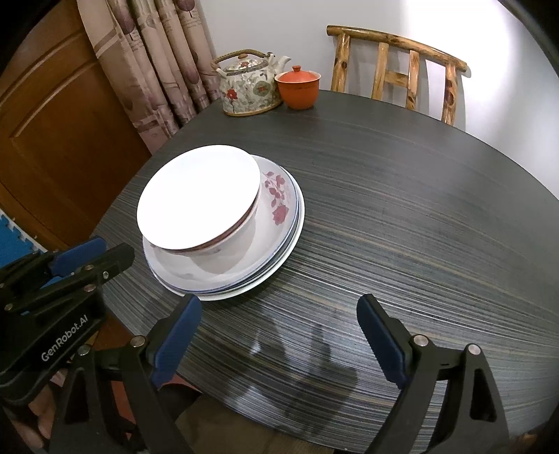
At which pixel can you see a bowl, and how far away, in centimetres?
(x=199, y=197), 16.9 cm
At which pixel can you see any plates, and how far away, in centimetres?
(x=280, y=206), 22.5 cm
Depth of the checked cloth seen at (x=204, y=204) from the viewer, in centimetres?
No checked cloth in view, so I can't say.
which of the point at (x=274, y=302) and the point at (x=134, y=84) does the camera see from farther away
The point at (x=134, y=84) lies farther out.
